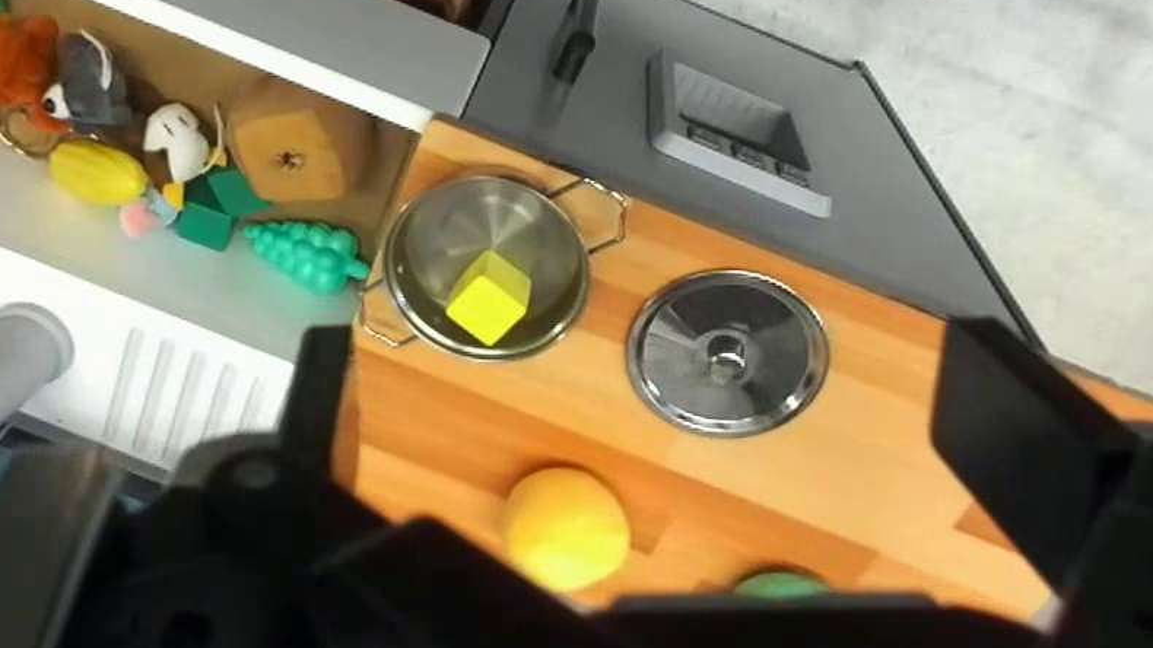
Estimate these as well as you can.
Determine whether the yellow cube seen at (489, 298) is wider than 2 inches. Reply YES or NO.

NO

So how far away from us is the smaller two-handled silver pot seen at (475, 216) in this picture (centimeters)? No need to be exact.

52

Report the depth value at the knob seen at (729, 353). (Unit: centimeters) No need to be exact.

54

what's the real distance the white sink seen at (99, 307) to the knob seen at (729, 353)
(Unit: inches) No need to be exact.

13

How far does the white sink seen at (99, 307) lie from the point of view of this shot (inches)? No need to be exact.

23

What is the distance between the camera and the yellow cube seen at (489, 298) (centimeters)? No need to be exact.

52

